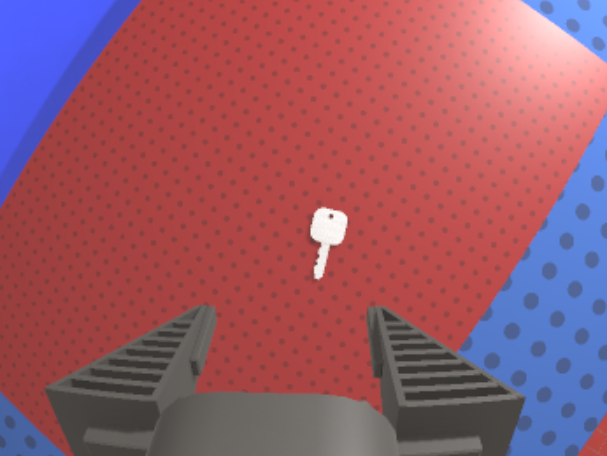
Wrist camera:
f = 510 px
How far would the fingers have to move in a straight line to touch the spot at (216, 227)? Roughly is fine.
approx. 11 in
What move in the plane perpendicular to the gripper's axis makes the tool tip face the spot at (81, 332) head-on? Roughly is fine.
left by 8 in, down by 7 in
How far should the end effector advance along its axis to be level with the key seen at (327, 234)? Roughly is fine.
approx. 9 in
Distance from the end of the fingers to the spot at (286, 223), please. Roughly is fine.
approx. 10 in
Tell me whether the key seen at (327, 234) is left or right of the end effector.
right
